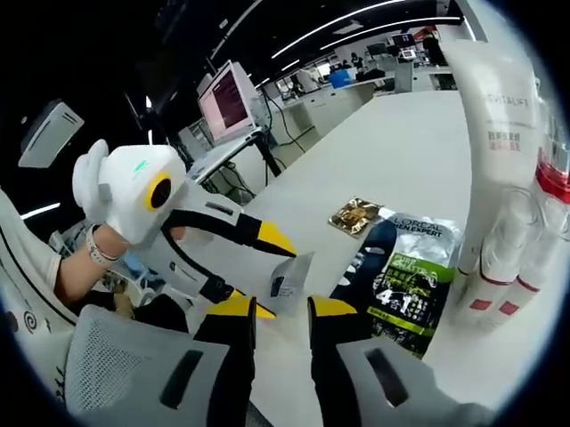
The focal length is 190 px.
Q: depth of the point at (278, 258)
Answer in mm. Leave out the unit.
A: 267
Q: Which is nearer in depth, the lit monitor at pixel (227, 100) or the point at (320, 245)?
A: point at (320, 245)
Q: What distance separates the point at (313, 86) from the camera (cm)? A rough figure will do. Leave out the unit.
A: 340
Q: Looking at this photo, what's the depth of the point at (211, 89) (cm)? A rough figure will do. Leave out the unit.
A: 53
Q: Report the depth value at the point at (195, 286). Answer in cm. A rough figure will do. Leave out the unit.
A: 13
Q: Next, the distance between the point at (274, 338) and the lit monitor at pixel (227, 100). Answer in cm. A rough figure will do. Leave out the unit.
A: 63
